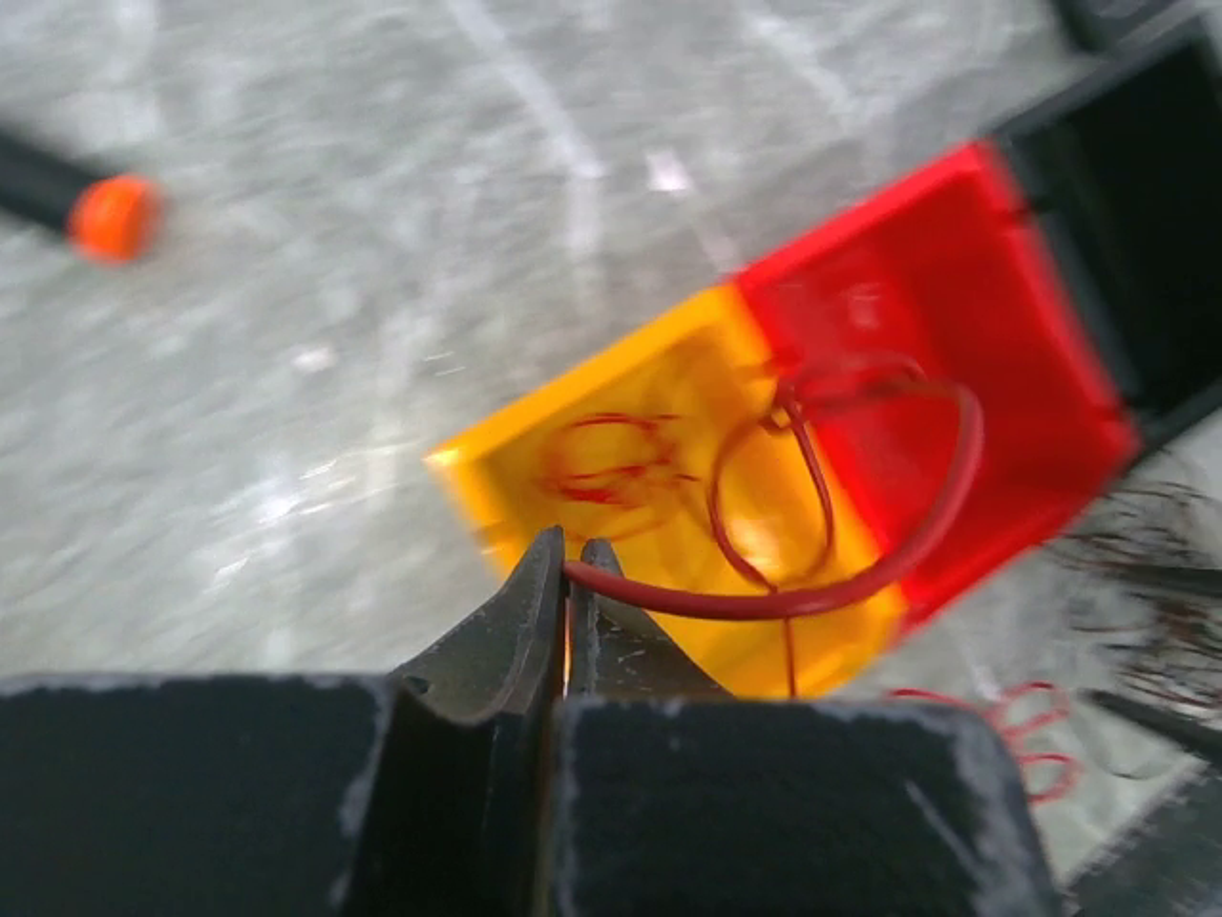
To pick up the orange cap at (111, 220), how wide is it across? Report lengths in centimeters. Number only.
2.9

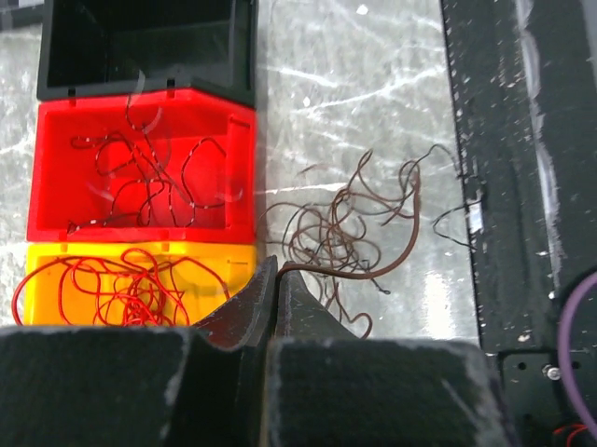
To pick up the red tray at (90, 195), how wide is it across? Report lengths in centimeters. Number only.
11.8

